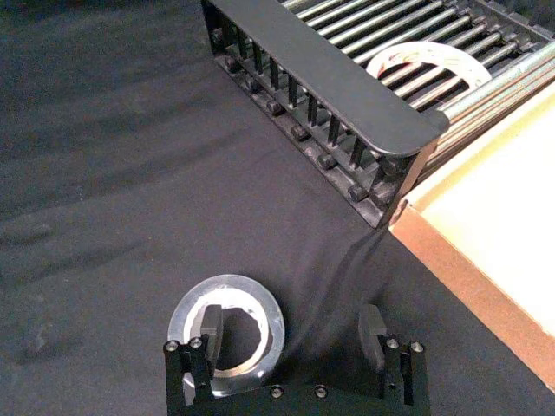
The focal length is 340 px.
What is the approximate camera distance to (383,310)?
0.194 metres

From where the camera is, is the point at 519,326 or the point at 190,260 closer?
the point at 519,326

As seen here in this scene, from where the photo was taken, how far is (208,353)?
0.496ft

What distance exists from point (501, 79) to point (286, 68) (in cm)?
10.9

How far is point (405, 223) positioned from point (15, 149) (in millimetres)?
298

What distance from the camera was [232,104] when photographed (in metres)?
0.280

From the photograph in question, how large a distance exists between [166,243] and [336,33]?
0.766 feet

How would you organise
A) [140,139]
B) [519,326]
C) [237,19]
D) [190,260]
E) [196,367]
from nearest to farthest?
1. [196,367]
2. [519,326]
3. [237,19]
4. [190,260]
5. [140,139]

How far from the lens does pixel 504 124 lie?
0.204 metres

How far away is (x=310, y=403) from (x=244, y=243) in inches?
4.71

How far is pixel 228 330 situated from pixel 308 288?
0.052 meters

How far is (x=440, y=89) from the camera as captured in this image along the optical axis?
25.9 centimetres

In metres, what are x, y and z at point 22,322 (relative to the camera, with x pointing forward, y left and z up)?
(0.202, 0.154, -0.066)

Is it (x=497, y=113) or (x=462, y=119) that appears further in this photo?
(x=497, y=113)

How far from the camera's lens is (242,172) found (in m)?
0.246

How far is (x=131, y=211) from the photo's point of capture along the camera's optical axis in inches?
9.26

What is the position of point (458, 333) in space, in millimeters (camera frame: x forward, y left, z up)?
(186, -98, -66)

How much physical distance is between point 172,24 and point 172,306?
28.3cm

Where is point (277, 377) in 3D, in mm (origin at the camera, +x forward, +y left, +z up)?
(181, 1, -87)

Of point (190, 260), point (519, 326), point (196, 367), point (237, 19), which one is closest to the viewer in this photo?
point (196, 367)

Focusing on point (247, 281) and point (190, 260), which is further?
point (190, 260)

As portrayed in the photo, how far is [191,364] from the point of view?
146 mm

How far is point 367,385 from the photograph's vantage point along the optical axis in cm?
17.6
